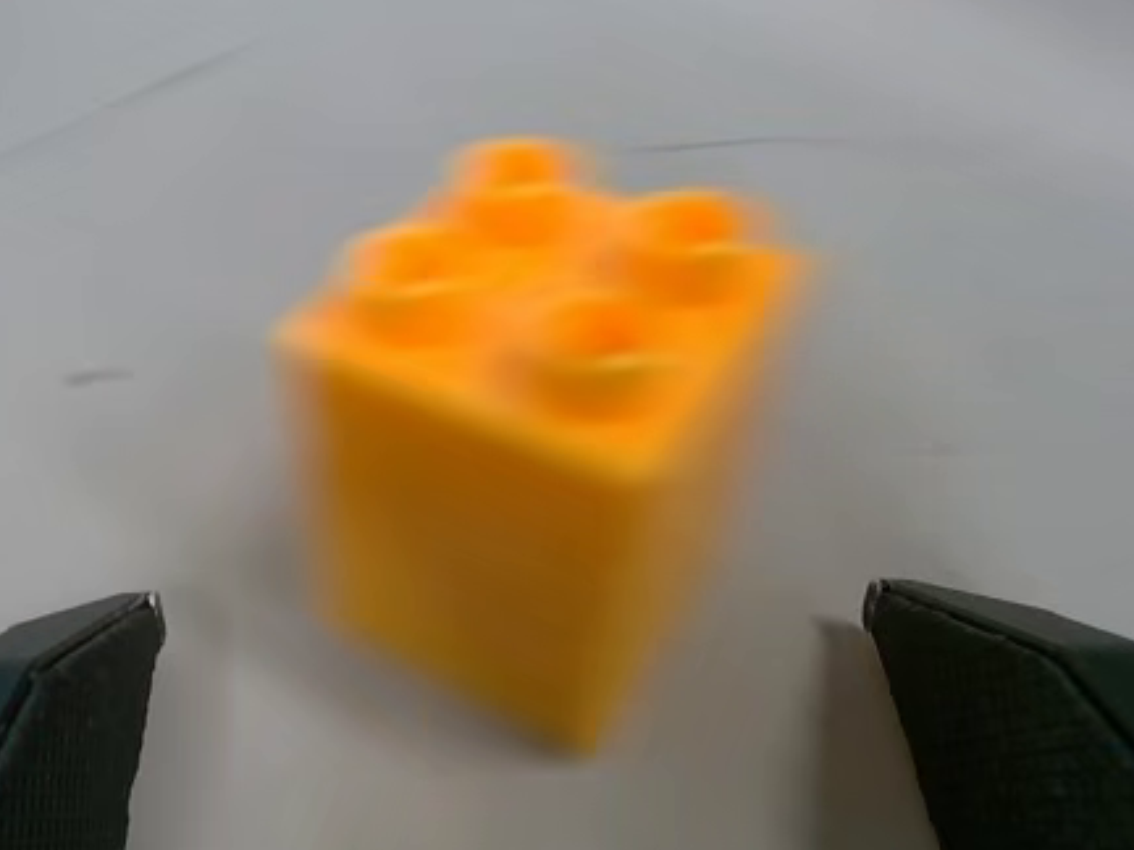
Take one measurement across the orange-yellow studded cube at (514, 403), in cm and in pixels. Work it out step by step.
Real size ≈ 4.5 cm
Edges: (391, 651), (617, 198)
Apparent size = √((617 − 391)² + (651 − 198)²) = 506 px
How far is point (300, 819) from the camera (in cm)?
9.4
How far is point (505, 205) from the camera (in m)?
0.083
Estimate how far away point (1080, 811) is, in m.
0.068
